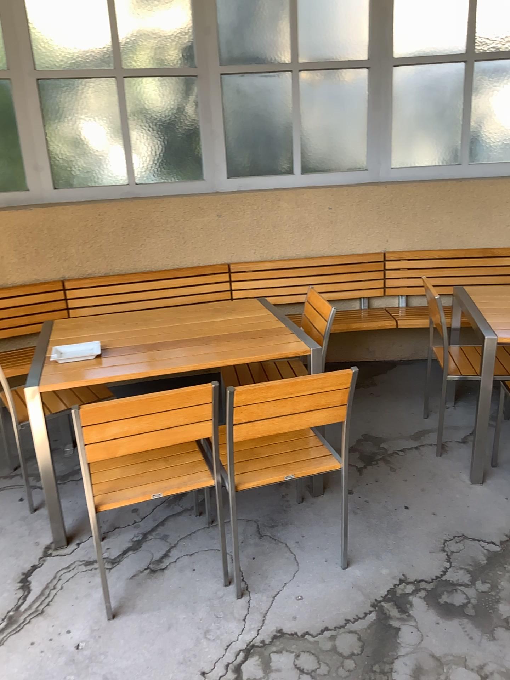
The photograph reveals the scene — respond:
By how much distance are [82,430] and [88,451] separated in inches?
2.9

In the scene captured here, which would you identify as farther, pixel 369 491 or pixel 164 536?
pixel 369 491

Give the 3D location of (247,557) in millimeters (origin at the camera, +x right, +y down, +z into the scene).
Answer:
(-27, 892, 2242)

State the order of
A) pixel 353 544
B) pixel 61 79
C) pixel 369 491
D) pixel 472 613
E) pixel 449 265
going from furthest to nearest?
pixel 449 265, pixel 61 79, pixel 369 491, pixel 353 544, pixel 472 613

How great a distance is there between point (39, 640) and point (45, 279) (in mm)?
2262

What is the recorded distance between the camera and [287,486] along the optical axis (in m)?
2.69

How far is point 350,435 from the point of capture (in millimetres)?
3168

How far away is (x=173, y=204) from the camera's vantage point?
3752 millimetres

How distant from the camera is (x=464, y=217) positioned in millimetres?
3873

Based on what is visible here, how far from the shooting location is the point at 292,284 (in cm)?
396

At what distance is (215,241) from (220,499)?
2.03 metres

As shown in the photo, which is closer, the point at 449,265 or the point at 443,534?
the point at 443,534

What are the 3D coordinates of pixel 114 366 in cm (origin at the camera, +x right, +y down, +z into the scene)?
(-57, 14, 231)

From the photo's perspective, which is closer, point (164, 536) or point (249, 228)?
point (164, 536)

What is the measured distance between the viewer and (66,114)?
3553 mm

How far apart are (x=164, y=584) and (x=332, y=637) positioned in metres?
0.65

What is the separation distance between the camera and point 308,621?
6.35ft

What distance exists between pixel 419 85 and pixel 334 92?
22.2 inches

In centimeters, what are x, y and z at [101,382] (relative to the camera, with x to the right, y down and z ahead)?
(-58, 19, 213)

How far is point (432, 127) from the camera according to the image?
3844mm

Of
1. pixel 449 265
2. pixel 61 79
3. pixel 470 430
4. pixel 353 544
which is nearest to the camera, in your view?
pixel 353 544

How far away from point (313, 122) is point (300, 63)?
1.23 feet

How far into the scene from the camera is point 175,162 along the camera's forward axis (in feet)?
12.5
